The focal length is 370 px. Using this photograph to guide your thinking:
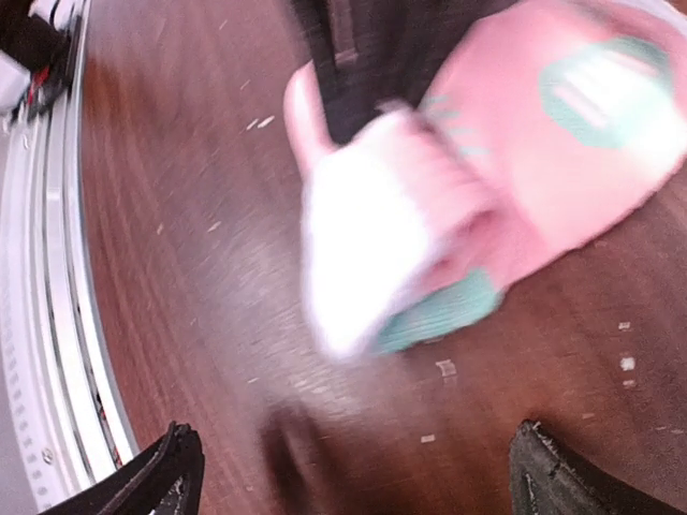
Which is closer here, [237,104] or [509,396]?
[509,396]

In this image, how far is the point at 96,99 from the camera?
0.217 metres

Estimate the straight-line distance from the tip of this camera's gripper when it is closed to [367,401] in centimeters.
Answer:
2.0

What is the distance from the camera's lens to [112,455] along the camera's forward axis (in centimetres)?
13.2

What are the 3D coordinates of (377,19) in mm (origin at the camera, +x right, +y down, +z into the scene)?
(6, -52, 69)

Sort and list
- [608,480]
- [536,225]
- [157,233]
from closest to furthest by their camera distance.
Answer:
[608,480]
[536,225]
[157,233]

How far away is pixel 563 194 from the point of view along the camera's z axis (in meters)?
0.102

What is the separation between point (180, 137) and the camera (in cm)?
16.8

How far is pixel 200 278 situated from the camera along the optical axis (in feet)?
0.462

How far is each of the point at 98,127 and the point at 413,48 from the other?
22.8cm

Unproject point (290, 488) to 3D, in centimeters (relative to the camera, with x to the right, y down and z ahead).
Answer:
(-2.1, 8.2, 10.9)

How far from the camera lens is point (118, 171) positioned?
179mm

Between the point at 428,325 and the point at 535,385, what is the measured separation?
4.0cm

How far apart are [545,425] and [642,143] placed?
0.322 ft

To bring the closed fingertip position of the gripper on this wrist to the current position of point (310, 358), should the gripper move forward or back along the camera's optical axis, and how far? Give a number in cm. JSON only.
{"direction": "forward", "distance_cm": 2.7}

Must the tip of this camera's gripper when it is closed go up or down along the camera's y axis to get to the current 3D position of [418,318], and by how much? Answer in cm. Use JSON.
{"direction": "up", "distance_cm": 3.7}

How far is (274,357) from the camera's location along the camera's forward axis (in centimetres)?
12.3

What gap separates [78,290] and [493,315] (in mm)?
204

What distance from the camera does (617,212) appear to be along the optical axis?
9.8 centimetres

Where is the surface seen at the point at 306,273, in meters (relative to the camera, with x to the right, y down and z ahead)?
(-0.015, 0.006, 0.128)

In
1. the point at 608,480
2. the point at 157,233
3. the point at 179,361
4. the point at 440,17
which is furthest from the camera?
the point at 157,233

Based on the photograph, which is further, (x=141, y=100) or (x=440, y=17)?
(x=141, y=100)

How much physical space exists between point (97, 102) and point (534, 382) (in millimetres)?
316

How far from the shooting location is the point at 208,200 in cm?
15.0

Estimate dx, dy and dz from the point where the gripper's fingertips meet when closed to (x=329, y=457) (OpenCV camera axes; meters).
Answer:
(-0.008, 0.013, 0.017)

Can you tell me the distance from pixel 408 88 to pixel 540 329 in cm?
8.2

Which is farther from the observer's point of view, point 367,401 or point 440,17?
point 367,401
